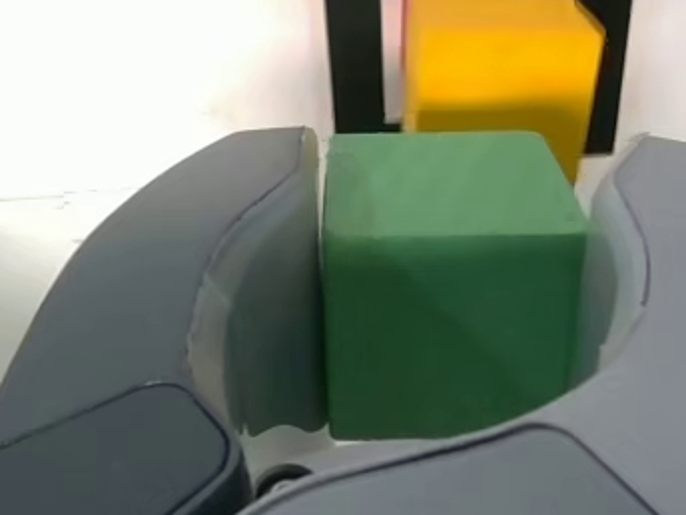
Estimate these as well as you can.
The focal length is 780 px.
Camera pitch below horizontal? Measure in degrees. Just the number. 55
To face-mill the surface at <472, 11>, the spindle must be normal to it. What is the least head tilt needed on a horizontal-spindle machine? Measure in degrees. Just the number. 1
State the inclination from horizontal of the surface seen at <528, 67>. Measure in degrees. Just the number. 2
